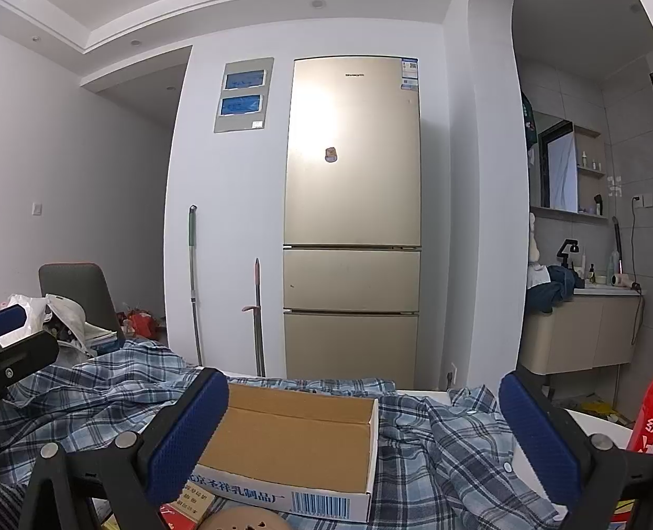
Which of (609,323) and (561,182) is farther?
(561,182)

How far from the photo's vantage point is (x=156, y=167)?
10.664ft

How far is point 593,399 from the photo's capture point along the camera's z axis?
144.6cm

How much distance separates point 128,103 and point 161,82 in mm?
634

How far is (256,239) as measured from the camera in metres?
1.752

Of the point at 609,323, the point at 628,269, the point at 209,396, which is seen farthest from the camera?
the point at 628,269

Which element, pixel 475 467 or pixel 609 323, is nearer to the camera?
pixel 475 467

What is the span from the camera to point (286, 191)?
1.215m

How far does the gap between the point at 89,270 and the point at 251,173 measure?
3.412 ft

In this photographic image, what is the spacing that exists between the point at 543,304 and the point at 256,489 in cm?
135.7

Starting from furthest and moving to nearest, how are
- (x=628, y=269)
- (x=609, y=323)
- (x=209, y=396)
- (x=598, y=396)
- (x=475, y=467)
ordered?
(x=598, y=396)
(x=628, y=269)
(x=609, y=323)
(x=475, y=467)
(x=209, y=396)

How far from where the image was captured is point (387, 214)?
117.0 cm

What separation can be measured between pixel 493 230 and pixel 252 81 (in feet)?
5.261

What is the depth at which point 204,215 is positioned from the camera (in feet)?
5.871

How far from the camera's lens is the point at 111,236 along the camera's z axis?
8.764 ft

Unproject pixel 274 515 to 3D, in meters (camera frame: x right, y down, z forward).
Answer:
(-0.049, 0.203, 0.203)

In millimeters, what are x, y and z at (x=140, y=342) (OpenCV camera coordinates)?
(-375, 149, 551)

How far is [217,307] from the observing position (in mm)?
1805

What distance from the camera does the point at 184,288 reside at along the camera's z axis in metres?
1.826

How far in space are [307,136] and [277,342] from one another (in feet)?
3.654

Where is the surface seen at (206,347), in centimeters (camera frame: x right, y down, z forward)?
(-74.1, 49.0, 182.9)

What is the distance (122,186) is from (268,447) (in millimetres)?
3349

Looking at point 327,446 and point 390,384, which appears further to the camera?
point 390,384
